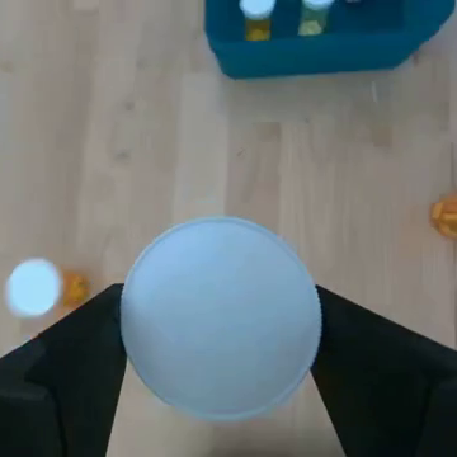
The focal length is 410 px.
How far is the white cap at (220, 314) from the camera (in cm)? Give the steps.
Real size ~ 4.3 cm
Edge pixels: (220, 217), (220, 419)
Size in the image = 419 - 217 = 202 px
Distance from the camera = focal length * real size / size in the image = 410 * 4.3 / 202 = 8.7 cm
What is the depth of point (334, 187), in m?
0.354
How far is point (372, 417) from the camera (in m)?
0.073
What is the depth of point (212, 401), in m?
0.087
